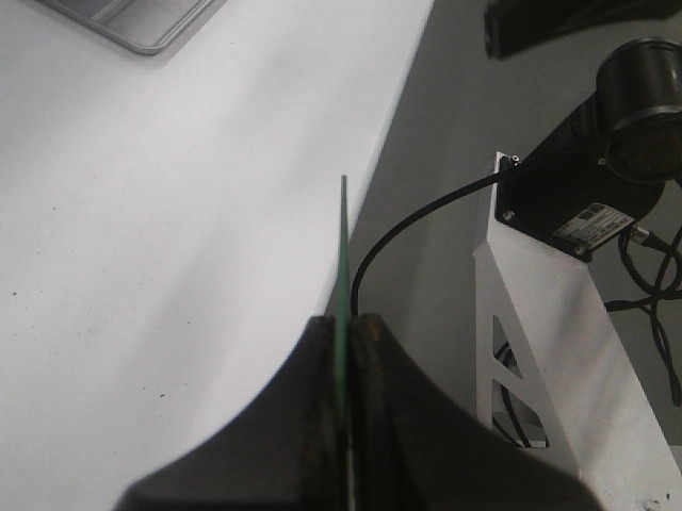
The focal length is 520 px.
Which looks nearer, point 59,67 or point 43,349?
point 43,349

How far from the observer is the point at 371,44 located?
1.685 ft

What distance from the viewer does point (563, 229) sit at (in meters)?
0.432

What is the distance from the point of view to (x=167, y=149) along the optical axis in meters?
0.350

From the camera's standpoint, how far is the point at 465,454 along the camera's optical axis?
6.6cm

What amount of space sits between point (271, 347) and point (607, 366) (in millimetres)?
266

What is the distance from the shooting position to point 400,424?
0.074 m

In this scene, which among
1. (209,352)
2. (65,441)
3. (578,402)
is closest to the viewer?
(65,441)

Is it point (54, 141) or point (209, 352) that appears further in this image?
point (54, 141)

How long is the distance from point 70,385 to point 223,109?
0.220 metres

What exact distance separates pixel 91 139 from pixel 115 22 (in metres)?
0.116

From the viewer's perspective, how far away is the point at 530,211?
17.05 inches

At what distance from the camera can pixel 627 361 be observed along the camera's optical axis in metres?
0.412

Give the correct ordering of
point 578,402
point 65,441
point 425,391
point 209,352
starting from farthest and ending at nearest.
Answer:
point 578,402 > point 209,352 > point 65,441 > point 425,391

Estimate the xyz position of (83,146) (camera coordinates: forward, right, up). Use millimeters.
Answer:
(327, -160, 53)

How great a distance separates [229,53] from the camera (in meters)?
0.427

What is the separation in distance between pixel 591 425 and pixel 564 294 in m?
0.102

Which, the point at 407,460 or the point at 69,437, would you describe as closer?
the point at 407,460

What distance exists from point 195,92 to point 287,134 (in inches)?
2.90

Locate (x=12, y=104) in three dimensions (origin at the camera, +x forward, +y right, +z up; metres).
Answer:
(0.323, -0.202, 0.078)

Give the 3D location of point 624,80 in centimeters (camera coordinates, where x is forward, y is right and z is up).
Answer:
(35.6, 19.1, 10.3)

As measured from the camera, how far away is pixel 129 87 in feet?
1.204

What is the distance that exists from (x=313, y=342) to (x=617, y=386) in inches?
14.52
